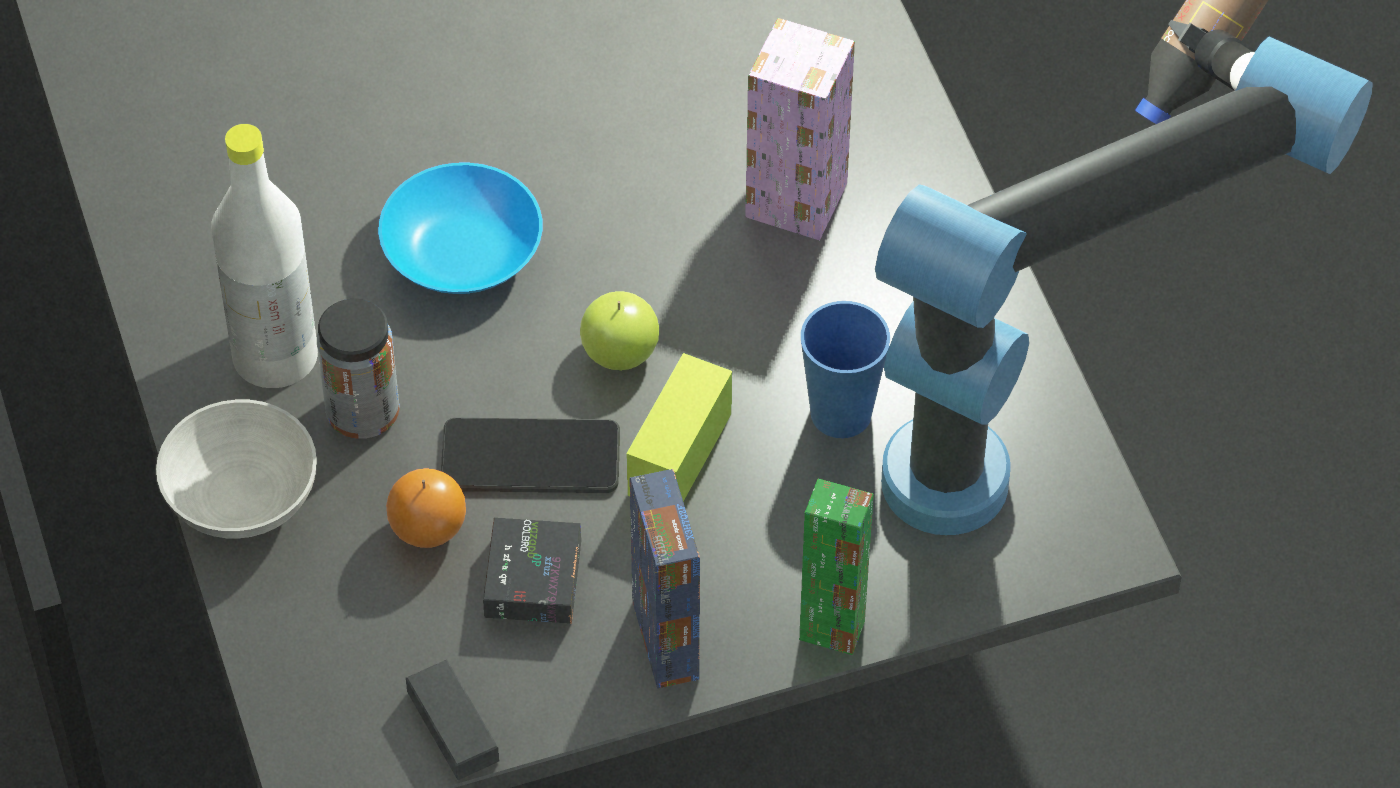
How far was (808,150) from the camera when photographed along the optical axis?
3438 mm

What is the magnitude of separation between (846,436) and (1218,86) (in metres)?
1.304

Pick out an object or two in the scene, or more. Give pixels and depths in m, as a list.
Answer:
- box (532,570): 3.294 m
- bowl (460,227): 3.539 m

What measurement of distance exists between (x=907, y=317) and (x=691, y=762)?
0.953 m

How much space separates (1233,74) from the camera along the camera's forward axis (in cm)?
333.1

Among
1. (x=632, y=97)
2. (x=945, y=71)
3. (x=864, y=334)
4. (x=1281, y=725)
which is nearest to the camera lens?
(x=864, y=334)

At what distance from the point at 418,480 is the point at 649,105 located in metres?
0.506

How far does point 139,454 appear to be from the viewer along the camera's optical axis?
13.938 feet

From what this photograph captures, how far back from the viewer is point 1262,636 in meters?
4.116

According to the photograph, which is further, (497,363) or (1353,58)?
(1353,58)

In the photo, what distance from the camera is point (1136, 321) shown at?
4.356m

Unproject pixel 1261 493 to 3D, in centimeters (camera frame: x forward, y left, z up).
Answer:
(422.2, -60.7, -10.8)

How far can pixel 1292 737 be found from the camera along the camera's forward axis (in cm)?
404.4

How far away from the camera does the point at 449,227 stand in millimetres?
3539

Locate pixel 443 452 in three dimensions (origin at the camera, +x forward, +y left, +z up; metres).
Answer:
(3.390, 0.223, -0.051)

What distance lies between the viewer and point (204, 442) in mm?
3383

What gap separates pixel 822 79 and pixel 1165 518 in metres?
0.994

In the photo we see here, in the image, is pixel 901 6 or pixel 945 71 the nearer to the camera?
pixel 901 6
